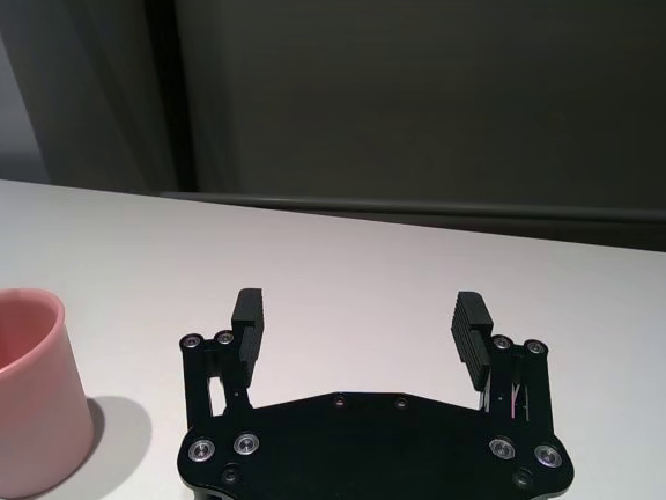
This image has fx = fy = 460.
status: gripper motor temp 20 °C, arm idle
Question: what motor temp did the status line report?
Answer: The status line reported a gripper motor temp of 20 °C.

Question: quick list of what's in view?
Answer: Pink cup, black two-finger gripper, white tabletop, dark panel behind

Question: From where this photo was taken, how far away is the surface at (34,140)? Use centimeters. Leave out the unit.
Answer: 59.3

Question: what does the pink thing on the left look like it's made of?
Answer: Smooth plastic or glazed ceramic

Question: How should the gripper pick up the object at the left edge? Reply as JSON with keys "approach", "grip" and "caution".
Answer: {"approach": "move left until the whole cup is in view, then center the open jaws on it", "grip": "close gently on the outer walls or pinch the rim", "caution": "keep it upright, contents not visible"}

